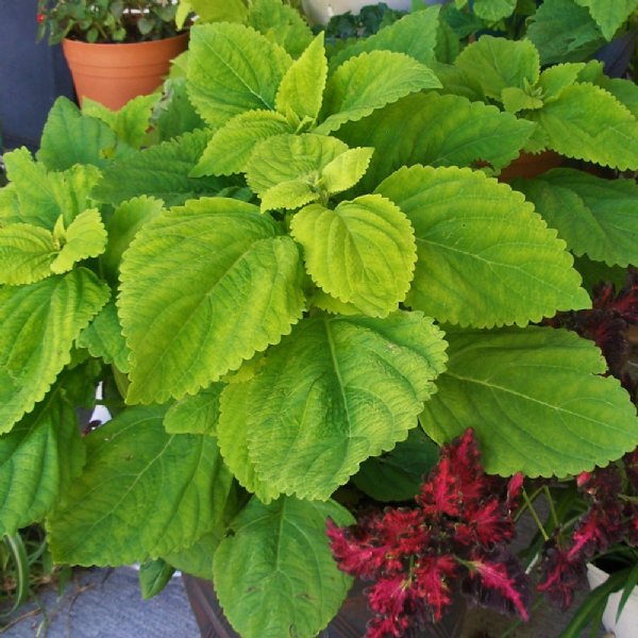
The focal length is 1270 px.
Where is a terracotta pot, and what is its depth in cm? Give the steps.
Position in the image: (120, 68)
Opposite edges: (72, 76), (185, 49)
Apparent span = √((185 - 72)² + (76 - 49)²) = 116 px
Actual span ≈ 18.7 cm
Depth = focal length · actual span / apparent span = 1270 · 18.7 / 116 = 204.7 cm
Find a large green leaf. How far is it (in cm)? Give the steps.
Position in the image: (337, 397)
Opposite edges: (252, 460), (433, 326)
Apparent span = √((433 - 252)² + (460 - 326)²) = 225 px
Actual span ≈ 13.4 cm
Depth = focal length · actual span / apparent span = 1270 · 13.4 / 225 = 75.6 cm
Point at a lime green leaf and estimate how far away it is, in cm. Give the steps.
Position in the image: (482, 251)
Opposite edges: (388, 179), (575, 308)
Apparent span = √((575 - 388)² + (308 - 179)²) = 227 px
Actual span ≈ 14.0 cm
Depth = focal length · actual span / apparent span = 1270 · 14.0 / 227 = 78.3 cm
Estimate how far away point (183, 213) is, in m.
0.761
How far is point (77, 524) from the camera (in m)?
0.812
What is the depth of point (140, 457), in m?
0.850
